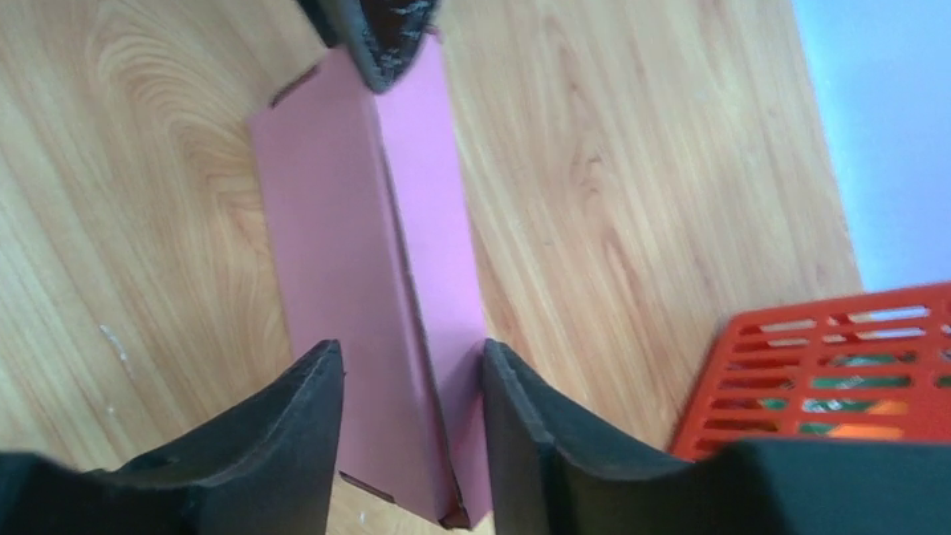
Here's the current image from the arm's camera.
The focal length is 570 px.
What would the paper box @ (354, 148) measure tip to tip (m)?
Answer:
around 0.121 m
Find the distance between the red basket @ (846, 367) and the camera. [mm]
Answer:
around 303 mm
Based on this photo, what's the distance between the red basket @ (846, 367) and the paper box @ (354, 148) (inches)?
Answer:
around 12.0 in
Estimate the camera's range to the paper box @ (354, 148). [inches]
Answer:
around 5.8 in
